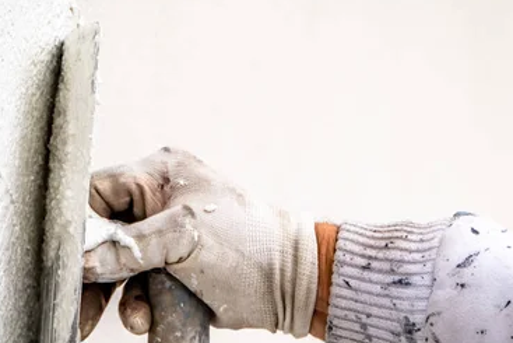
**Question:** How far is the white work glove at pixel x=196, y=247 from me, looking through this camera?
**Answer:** 0.70 metres

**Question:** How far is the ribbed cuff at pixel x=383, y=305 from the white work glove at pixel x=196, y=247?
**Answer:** 0.11 metres

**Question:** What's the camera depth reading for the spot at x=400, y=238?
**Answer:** 0.72 metres

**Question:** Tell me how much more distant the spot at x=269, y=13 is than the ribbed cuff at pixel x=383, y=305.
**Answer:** 0.27 metres

